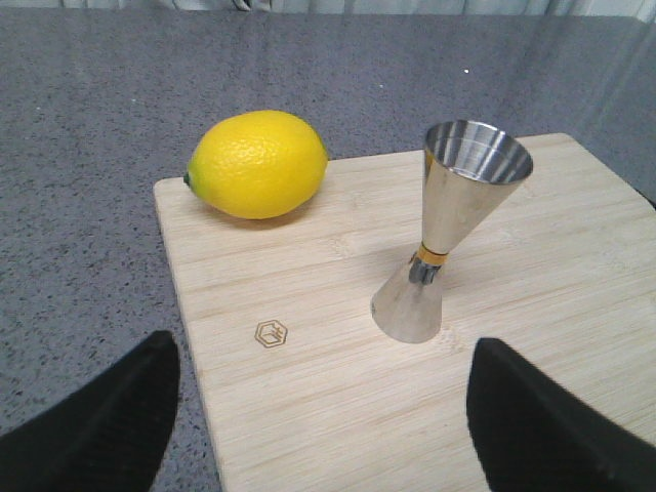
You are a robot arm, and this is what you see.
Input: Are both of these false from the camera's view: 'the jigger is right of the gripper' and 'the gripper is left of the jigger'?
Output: no
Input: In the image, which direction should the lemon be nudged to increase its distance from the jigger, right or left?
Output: left
